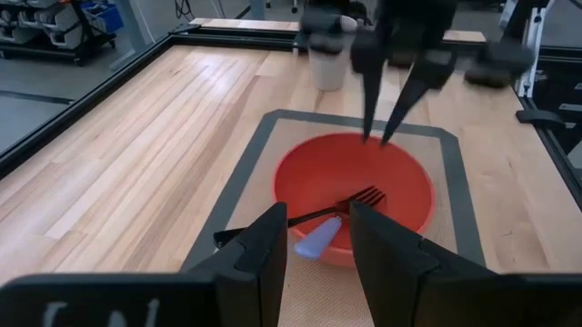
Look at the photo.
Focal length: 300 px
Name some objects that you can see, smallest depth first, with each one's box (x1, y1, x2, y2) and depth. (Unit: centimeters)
1. light purple utensil: [295, 217, 342, 261]; 21.2 cm
2. beige placemat: [227, 119, 457, 326]; 27.6 cm
3. red bowl: [274, 133, 435, 267]; 34.4 cm
4. black rolling cart: [0, 0, 115, 66]; 259.9 cm
5. blue plastic bin: [82, 3, 124, 34]; 295.8 cm

